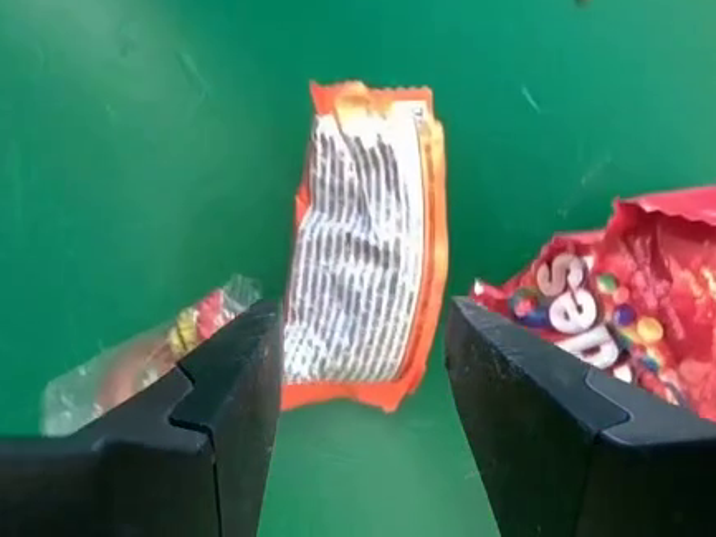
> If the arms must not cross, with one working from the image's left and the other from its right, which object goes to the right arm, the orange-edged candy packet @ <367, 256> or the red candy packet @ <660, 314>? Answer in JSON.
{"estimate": "the red candy packet"}
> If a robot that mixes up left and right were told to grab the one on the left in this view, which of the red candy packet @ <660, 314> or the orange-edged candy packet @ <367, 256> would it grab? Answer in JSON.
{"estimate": "the red candy packet"}
